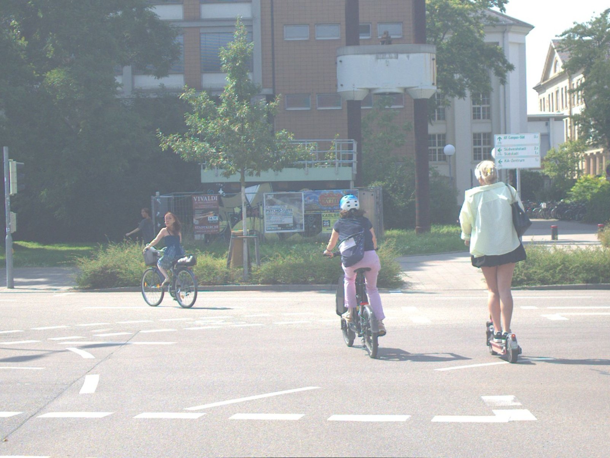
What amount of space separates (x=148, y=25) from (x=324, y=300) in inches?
1034

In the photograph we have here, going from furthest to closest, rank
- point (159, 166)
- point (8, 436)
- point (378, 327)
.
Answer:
point (159, 166)
point (378, 327)
point (8, 436)

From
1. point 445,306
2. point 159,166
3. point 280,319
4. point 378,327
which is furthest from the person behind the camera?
point 159,166

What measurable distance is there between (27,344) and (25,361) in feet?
7.59

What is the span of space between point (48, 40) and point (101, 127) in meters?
12.1

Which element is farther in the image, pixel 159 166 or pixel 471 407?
pixel 159 166

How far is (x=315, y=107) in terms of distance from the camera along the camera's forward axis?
68.1 m

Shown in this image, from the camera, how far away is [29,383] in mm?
11276

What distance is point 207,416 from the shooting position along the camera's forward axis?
9269 mm

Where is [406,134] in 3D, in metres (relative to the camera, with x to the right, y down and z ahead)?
(4.30, -3.97, 55.33)

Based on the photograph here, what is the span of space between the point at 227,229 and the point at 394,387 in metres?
29.8

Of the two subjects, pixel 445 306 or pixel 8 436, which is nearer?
pixel 8 436

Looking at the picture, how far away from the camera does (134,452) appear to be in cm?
792

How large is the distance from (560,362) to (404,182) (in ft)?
127

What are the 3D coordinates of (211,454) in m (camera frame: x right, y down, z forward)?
(-0.55, 1.33, 7.75)

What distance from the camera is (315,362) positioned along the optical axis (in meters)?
12.8

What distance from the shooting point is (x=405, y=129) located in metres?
55.4

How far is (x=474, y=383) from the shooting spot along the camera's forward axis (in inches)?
424

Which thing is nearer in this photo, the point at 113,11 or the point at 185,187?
the point at 113,11

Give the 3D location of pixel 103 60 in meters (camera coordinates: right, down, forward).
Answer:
(-6.56, -5.44, 42.65)

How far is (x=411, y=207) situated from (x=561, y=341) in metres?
35.4

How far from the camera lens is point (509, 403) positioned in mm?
9414

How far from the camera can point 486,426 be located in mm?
8487
